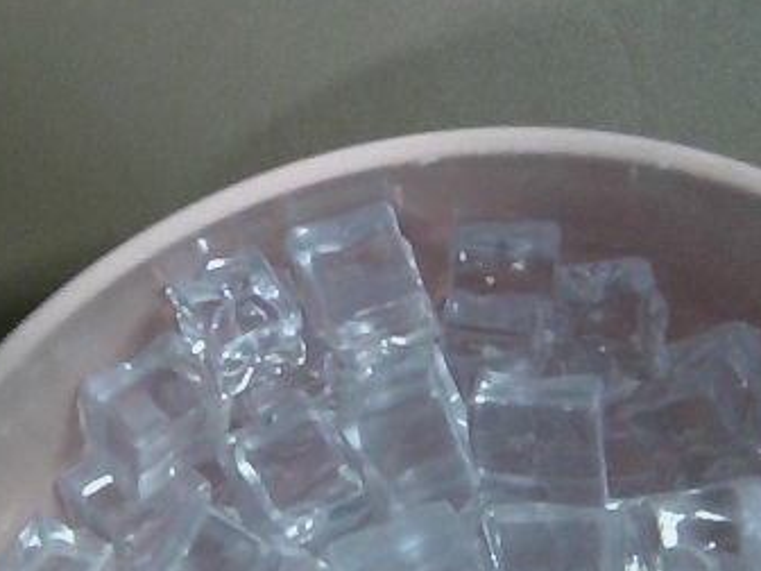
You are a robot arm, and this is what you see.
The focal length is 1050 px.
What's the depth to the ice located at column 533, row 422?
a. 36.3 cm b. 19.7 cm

b.

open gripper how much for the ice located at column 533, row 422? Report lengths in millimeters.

24 mm

